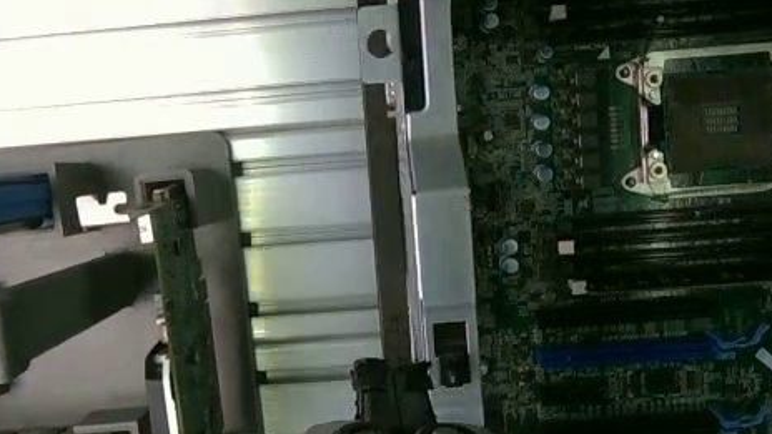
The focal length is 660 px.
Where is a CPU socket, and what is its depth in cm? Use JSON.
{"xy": [721, 108], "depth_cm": 33.1}
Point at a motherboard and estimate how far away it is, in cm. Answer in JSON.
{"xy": [674, 105], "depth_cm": 33.2}
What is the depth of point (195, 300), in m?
0.33
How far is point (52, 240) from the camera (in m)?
0.37
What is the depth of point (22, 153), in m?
0.37
